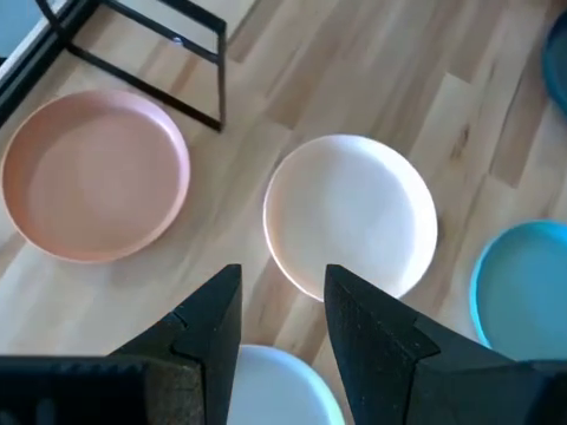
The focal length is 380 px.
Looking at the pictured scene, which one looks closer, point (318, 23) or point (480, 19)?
point (318, 23)

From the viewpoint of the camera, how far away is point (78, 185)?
1.264ft

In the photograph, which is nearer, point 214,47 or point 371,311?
point 371,311

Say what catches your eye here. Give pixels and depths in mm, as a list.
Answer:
- peach plate [349, 230]: 425 mm

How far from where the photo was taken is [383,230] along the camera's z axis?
0.431 metres

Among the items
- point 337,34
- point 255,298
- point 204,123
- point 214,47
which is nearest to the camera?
point 214,47

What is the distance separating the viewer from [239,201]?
413 mm

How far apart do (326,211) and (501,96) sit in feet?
0.934

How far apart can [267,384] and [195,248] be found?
6.01 inches

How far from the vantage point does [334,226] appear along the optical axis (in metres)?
0.423

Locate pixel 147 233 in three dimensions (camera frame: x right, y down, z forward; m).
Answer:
(-0.142, 0.021, 0.387)

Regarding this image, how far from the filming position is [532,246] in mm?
458

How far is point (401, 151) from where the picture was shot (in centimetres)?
46.1

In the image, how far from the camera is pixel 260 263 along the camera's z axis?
0.401 meters

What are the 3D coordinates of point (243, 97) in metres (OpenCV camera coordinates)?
(-0.047, -0.134, 0.444)

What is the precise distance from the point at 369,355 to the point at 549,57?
0.579 metres

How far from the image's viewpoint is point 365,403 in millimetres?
80

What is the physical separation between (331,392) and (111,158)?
0.331 metres
